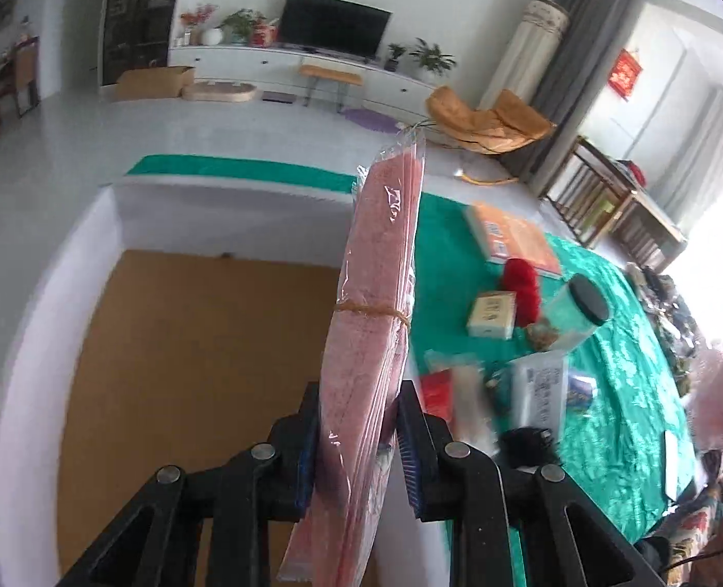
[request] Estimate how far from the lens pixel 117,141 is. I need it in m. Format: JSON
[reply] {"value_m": 1.37}
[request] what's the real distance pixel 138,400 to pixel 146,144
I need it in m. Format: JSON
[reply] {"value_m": 1.86}
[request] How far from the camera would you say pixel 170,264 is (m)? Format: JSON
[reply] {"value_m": 0.34}
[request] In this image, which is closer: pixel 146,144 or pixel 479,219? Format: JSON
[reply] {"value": "pixel 479,219"}
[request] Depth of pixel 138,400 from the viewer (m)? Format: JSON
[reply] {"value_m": 0.24}
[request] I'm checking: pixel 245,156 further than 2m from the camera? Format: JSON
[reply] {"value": false}
